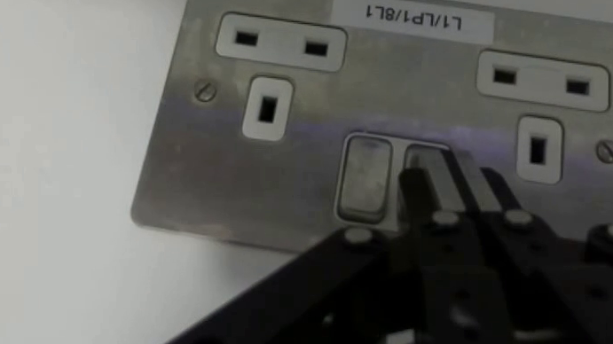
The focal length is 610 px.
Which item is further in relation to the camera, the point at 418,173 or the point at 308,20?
the point at 308,20

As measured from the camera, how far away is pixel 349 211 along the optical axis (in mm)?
173

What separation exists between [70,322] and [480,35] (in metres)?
0.145

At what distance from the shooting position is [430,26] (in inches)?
7.34

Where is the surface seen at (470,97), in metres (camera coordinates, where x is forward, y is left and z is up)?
(0.180, -0.050, 0.022)

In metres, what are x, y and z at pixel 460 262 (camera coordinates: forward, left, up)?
(0.111, -0.028, -0.016)

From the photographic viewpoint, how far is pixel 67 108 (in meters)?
0.185

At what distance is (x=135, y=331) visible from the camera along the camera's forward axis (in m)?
0.169

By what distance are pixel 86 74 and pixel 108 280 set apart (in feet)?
0.207

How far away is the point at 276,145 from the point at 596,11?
0.364 feet

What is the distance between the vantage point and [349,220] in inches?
6.80

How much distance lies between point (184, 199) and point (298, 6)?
70 mm

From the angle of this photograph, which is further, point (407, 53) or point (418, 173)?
point (407, 53)

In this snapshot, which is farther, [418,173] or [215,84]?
[215,84]

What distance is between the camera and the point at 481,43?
0.605 ft

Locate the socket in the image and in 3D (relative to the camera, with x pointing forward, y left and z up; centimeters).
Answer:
(404, 94), at (18.1, -3.0, 2.4)

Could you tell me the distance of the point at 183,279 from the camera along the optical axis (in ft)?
0.563

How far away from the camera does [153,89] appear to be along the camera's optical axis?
0.186 metres
